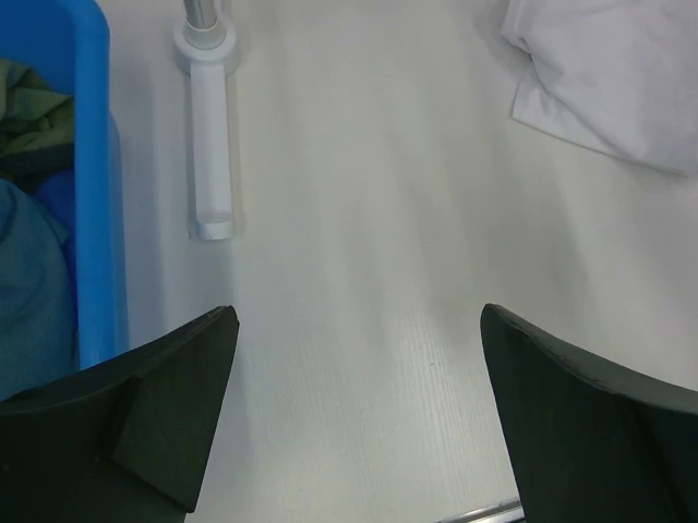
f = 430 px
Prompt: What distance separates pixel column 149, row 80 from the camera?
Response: approx. 38.4 cm

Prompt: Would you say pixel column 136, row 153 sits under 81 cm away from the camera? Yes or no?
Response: yes

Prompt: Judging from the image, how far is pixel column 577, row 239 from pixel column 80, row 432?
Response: approx. 45.2 cm

